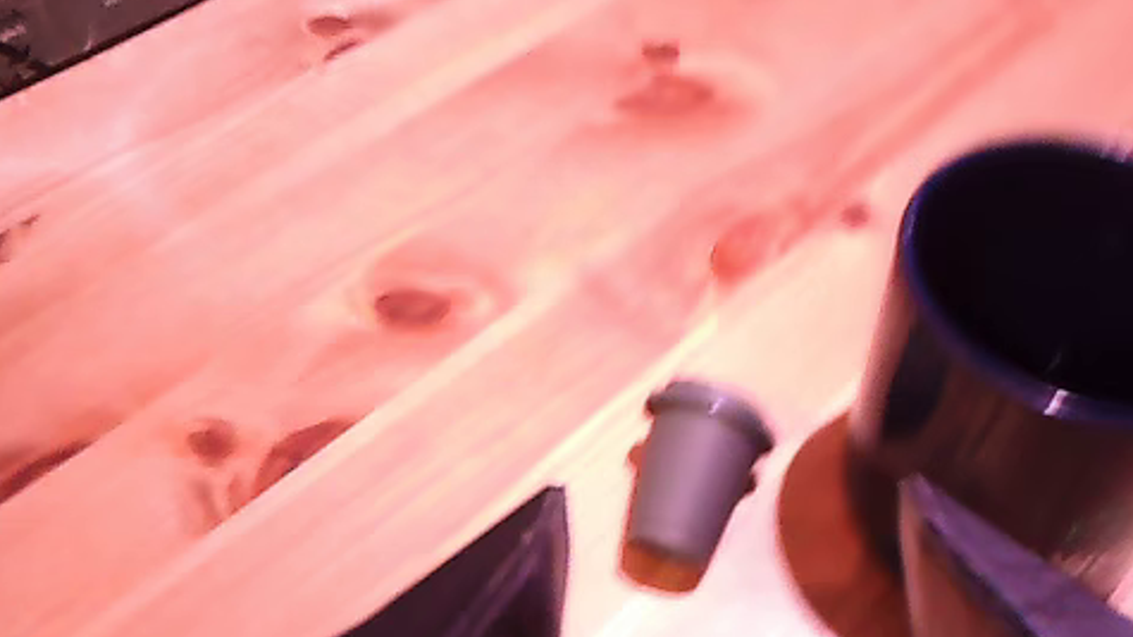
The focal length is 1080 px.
Prompt: Hauling the capsule @ (692, 478) over to the empty cup @ (1074, 325), which side of the capsule @ (692, 478) is the leading side, right or left?
Response: Right

Prompt: If you widened the canvas to add room next to the capsule @ (692, 478) on the side away from the empty cup @ (1074, 325), which edge would you extend, left or right?
Response: Left

Prompt: If this image loads line by line from the top down, which of the empty cup @ (1074, 325) or the capsule @ (692, 478) appears on screen first?
Response: The empty cup

